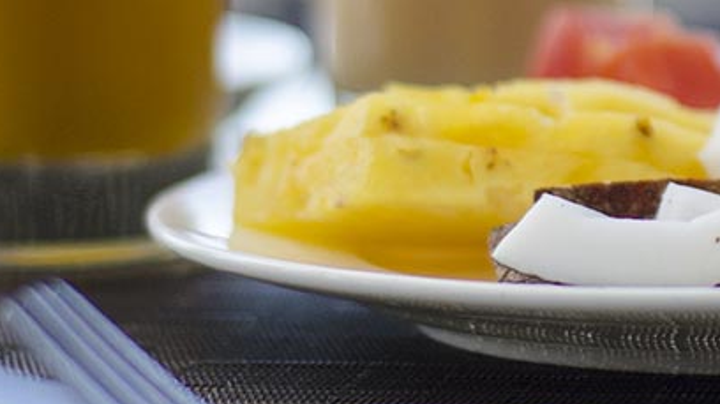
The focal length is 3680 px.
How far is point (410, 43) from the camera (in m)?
0.70
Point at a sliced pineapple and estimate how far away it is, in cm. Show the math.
Position in the image: (456, 164)
Edges: (239, 203), (712, 119)
Apparent size = sqrt((712 - 239)**2 + (203 - 119)**2) = 480 px
Physical size ~ 6.9 cm
Distance from the camera = focal length * physical size / apparent size = 3680 * 6.9 / 480 = 52.9 cm
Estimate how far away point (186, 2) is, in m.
0.63
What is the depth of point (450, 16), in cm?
70.0
